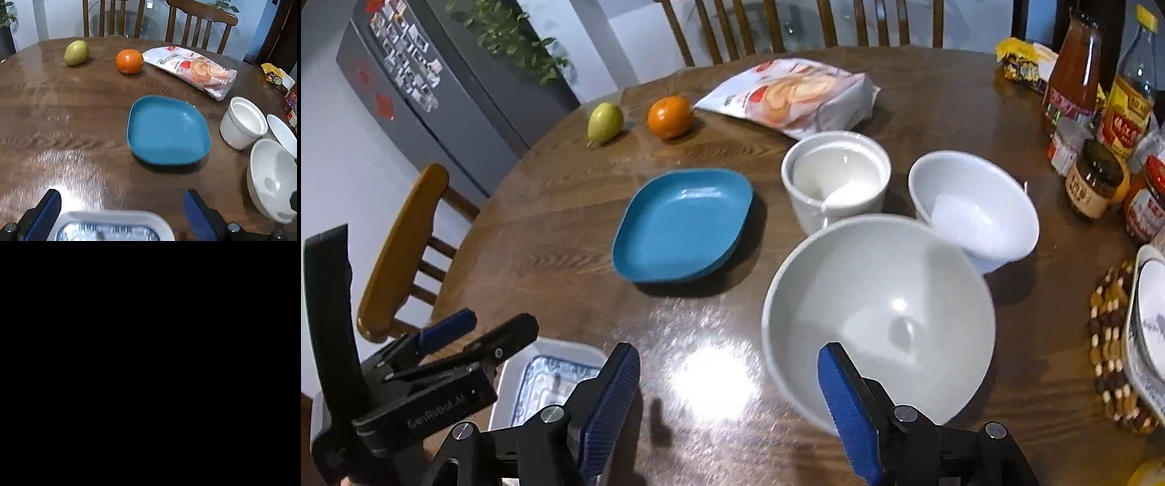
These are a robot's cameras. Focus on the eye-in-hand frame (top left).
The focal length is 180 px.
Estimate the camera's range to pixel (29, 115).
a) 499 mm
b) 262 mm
b
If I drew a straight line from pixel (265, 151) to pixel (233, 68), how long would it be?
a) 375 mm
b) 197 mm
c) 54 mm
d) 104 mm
a
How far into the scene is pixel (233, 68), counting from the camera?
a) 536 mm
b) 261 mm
a
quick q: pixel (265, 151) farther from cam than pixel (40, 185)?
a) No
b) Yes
b
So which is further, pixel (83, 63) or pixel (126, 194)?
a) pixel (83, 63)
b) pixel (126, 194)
a
